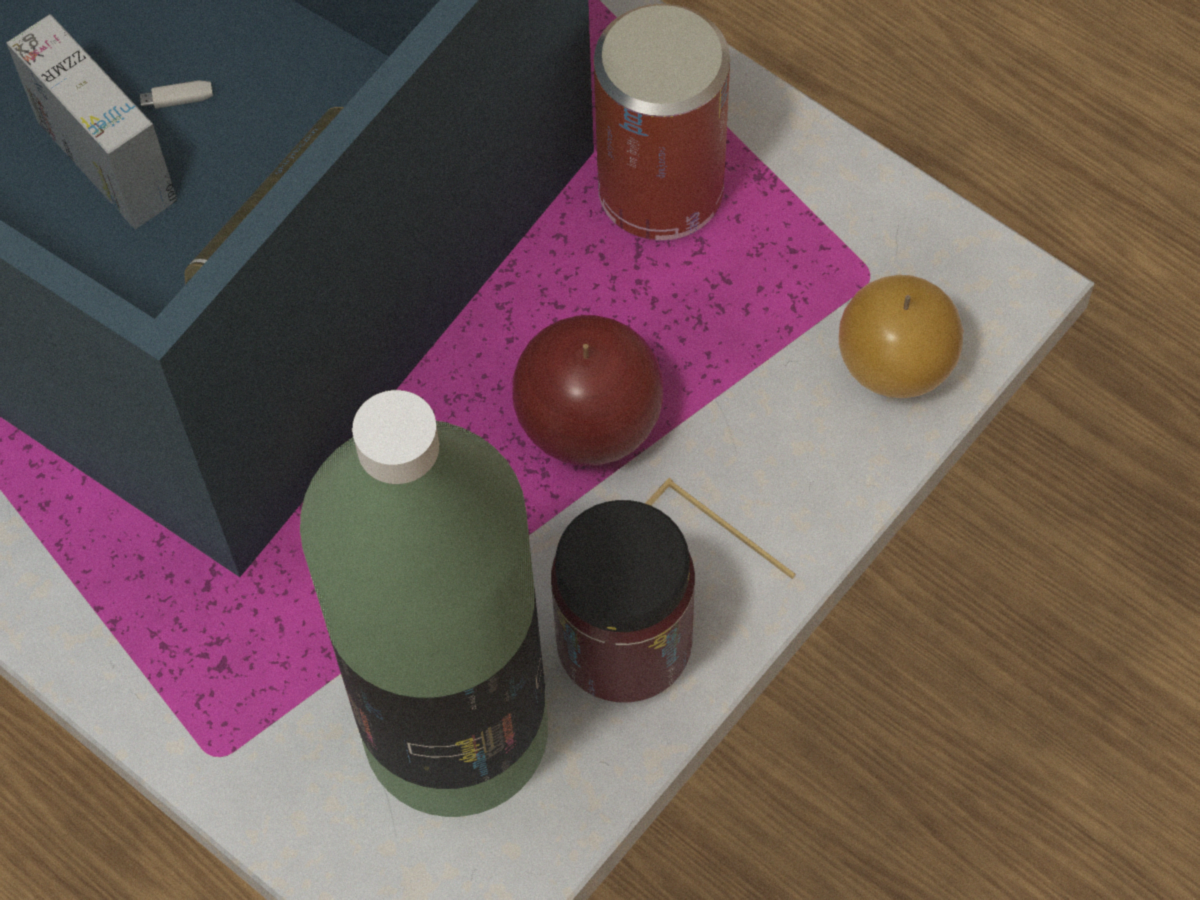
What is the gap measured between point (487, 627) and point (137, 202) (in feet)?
1.353

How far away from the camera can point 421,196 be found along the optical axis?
1.134m

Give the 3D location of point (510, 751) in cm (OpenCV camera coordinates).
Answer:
(-4.0, 13.4, 108.8)

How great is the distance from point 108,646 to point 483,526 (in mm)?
328

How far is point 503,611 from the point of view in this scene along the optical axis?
3.145 feet

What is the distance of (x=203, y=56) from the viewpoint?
1328 mm

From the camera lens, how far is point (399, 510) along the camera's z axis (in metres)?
0.896

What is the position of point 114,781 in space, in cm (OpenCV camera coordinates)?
(-40.6, 27.7, 204.1)

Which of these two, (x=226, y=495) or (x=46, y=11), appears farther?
(x=46, y=11)

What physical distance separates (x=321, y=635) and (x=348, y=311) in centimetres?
16.1

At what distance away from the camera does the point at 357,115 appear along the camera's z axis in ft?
3.436

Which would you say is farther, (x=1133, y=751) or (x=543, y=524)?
(x=1133, y=751)

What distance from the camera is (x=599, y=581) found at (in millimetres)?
1079

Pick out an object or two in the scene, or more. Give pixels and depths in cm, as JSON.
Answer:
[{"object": "can", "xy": [661, 120], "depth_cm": 117.0}, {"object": "hex key", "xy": [720, 522], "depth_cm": 119.8}]

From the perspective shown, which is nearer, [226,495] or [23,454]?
[226,495]

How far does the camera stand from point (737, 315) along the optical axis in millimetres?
1253

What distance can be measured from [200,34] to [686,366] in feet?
1.097

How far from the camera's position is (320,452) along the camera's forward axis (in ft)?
3.920
